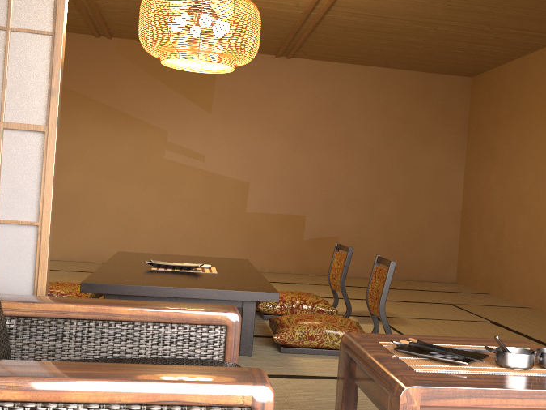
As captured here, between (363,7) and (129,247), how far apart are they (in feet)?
12.6

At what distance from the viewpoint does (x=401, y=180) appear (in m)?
8.51

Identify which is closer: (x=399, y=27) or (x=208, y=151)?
(x=399, y=27)

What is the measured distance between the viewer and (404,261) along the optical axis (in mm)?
8518

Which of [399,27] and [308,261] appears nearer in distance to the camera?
[399,27]

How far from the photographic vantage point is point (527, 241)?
6842 mm

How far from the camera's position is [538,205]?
21.9 ft

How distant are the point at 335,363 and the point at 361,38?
13.8 feet

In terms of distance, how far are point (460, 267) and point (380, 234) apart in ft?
3.44

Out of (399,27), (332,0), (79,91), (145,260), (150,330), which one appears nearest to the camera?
(150,330)

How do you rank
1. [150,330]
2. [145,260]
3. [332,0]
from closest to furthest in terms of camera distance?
[150,330], [145,260], [332,0]

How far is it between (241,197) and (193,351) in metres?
6.39

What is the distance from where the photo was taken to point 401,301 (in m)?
6.48

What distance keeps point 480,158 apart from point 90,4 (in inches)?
177

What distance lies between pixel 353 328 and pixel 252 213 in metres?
4.36

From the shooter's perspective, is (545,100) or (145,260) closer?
(145,260)

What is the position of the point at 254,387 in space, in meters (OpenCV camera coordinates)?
(-0.03, 0.30, 1.18)

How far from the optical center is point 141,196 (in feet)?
26.7

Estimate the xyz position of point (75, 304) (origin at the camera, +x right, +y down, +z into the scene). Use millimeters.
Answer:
(-507, 255, 1876)

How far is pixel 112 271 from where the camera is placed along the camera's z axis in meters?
4.21

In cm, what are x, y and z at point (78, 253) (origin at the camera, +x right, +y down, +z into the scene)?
(-214, 53, 808)

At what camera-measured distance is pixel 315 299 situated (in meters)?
5.11

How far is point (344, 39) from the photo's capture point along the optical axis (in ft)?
23.6
